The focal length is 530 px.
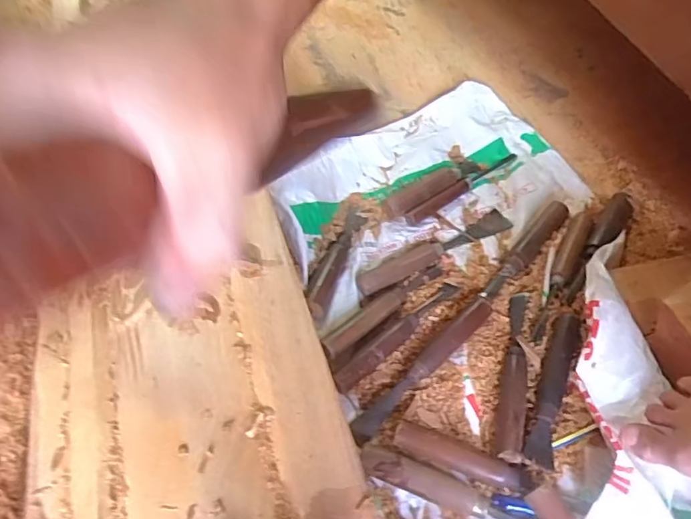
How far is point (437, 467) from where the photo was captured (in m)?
0.529

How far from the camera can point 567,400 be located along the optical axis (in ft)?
1.856

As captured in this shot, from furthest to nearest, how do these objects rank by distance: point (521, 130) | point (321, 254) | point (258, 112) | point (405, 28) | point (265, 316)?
point (405, 28) → point (521, 130) → point (321, 254) → point (265, 316) → point (258, 112)

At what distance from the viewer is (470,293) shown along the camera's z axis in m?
0.665

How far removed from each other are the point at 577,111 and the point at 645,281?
0.409 metres

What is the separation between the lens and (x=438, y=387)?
59.2 centimetres

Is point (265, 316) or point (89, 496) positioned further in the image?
point (265, 316)

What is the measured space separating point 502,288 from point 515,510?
264 millimetres

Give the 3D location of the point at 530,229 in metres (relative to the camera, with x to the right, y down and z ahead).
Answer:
(0.254, -0.042, 0.725)

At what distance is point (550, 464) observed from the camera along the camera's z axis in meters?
0.514

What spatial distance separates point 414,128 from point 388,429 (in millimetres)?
499

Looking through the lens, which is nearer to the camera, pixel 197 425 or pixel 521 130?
pixel 197 425

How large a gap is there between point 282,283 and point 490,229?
0.350 meters

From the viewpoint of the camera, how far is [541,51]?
3.290 feet

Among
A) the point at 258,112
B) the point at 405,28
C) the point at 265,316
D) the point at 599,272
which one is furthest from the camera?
the point at 405,28

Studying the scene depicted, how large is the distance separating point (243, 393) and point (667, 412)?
361 mm

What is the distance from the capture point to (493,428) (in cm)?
55.9

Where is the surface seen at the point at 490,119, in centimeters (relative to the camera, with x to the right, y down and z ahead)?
(23.4, -22.5, 84.9)

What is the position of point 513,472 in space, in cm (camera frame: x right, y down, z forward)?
(16.4, 20.8, 51.6)

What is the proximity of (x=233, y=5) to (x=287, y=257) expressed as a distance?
1.275 ft

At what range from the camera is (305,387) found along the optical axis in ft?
1.450

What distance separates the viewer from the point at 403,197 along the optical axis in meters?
0.747

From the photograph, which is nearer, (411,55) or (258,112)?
(258,112)
